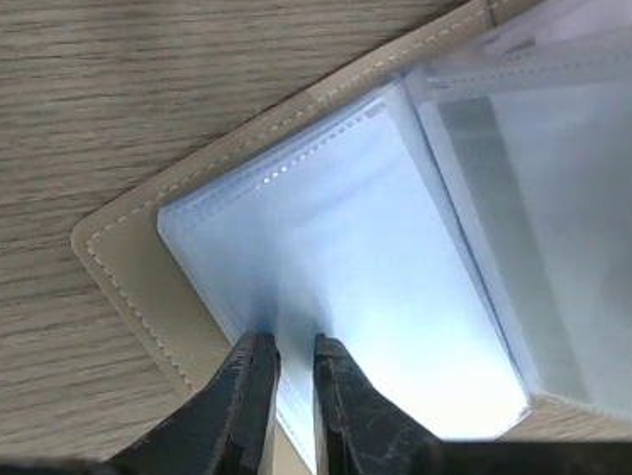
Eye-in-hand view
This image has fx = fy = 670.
[request] Calculate the distance from point <7, 173> to point <265, 302>.
A) 46.7cm
B) 23.2cm
C) 11.5cm
D) 5.7cm
[reply] D
[request] Camera distance of point <536, 316>?
A) 3.0cm
B) 5.2cm
C) 15.7cm
D) 9.0cm
[reply] C
[request] Is distance camera to point <177, 401> smaller than 8cm?
A) Yes
B) No
[reply] B
